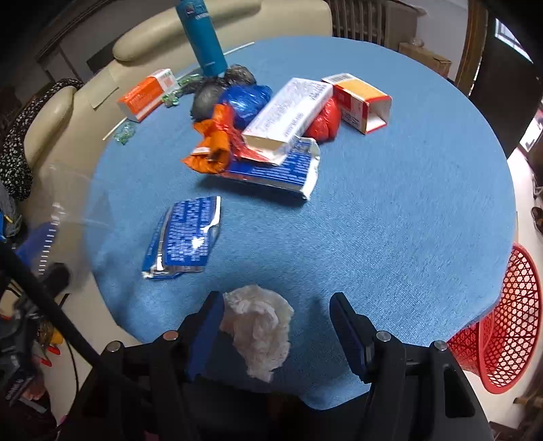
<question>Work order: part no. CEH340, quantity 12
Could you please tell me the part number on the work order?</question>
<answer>CEH340</answer>
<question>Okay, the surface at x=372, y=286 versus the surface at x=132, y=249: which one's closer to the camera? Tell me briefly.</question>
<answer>Closer: the surface at x=372, y=286</answer>
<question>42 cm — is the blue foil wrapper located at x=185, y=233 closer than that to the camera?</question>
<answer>Yes.</answer>
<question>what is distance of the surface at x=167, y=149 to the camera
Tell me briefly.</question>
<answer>25.8 cm, roughly.</answer>
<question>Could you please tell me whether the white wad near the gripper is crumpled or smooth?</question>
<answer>It is crumpled.</answer>
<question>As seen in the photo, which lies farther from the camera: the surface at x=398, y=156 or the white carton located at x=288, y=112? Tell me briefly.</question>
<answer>That's the surface at x=398, y=156.</answer>
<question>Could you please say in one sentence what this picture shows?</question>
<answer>A robot gripper's dark fingers reach over a blue rounded tabletop scattered with boxes, wrappers and a crumpled white wad.</answer>
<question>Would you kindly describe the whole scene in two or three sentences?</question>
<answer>A blue rounded table holds a pile of small cartons and colourful wrappers towards the back, with a blue and silver packet and a crumpled white wad nearer the camera. Dark gripper fingers come in from the bottom edge. Cream upholstered seating is on the left, and a red perforated basket stands on the floor to the right.</answer>
